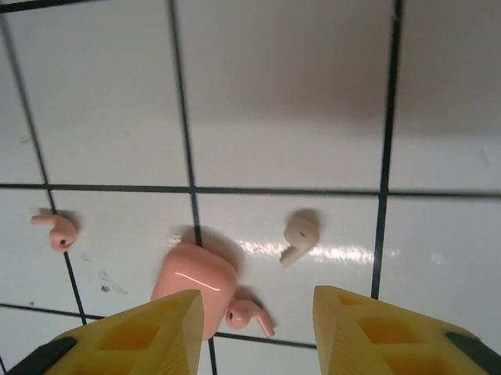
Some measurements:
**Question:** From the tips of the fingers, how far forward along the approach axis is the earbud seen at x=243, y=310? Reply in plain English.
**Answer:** The remaining forward travel before the fingers are even with the earbud seen at x=243, y=310 is 6.0 centimeters.

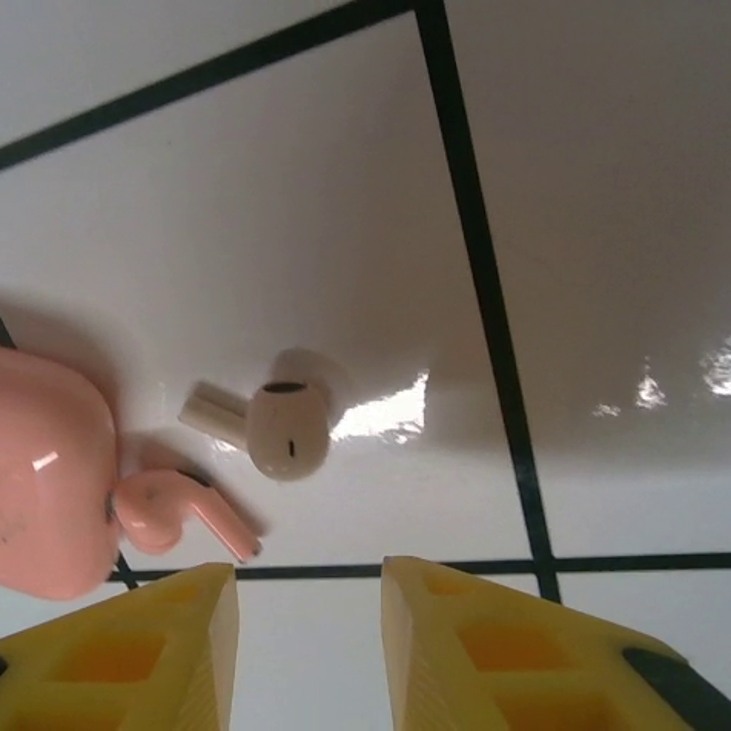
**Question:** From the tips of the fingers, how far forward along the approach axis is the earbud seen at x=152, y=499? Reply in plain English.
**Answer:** The remaining forward travel before the fingers are even with the earbud seen at x=152, y=499 is 3.1 centimeters.

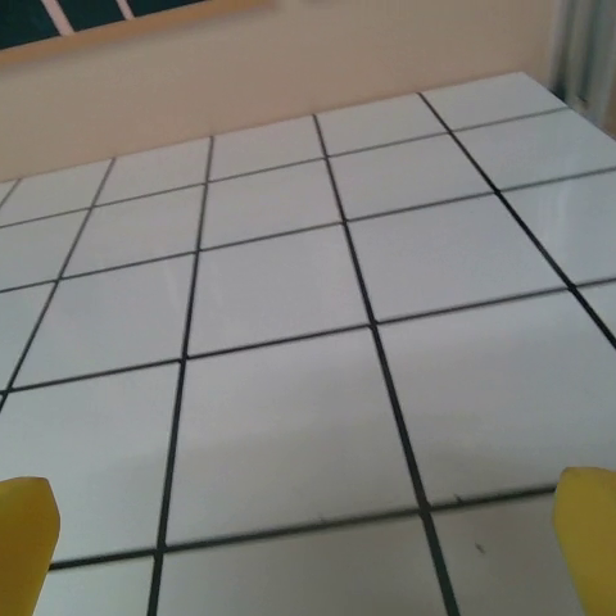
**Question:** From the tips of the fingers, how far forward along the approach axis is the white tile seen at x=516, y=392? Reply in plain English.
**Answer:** The remaining forward travel before the fingers are even with the white tile seen at x=516, y=392 is 10.8 centimeters.

